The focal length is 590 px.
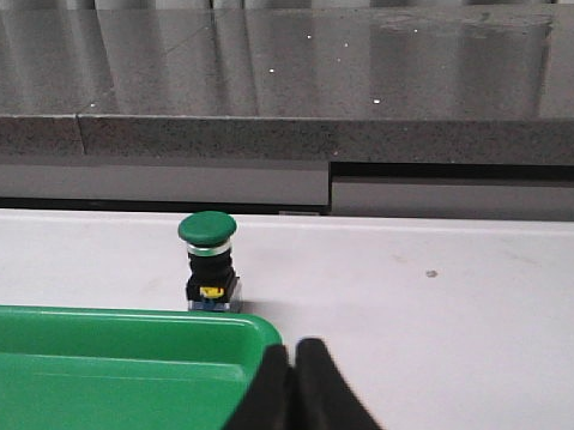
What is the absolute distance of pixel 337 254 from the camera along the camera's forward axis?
49.1 centimetres

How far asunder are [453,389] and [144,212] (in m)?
0.343

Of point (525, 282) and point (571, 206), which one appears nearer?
point (525, 282)

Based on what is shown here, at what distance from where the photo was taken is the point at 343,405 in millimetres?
87

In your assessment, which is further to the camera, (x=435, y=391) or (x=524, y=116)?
(x=524, y=116)

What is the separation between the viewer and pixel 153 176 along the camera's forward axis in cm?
56.2

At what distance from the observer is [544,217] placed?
536 millimetres

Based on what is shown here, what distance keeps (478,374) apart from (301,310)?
0.418ft

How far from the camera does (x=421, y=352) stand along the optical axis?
381 millimetres

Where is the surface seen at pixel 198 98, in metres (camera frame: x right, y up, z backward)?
(-0.085, 0.111, -0.566)

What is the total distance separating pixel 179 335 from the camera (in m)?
0.377

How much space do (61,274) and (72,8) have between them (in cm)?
74.0

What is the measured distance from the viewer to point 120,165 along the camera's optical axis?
55.8 cm

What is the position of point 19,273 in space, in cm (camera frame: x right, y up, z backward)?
(-21.8, -4.8, -48.6)

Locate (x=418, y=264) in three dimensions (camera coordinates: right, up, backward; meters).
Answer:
(0.106, -0.040, -0.475)

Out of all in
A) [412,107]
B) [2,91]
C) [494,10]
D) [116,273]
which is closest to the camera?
[116,273]

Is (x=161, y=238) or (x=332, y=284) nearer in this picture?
(x=332, y=284)

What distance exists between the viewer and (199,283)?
0.388 meters

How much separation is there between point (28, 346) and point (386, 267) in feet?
0.874

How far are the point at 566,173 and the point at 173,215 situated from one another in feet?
1.171

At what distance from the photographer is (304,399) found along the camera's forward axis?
89 mm

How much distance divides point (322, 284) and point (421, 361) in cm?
10.6

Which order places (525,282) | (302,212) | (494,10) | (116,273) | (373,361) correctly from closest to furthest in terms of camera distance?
(373,361)
(525,282)
(116,273)
(302,212)
(494,10)
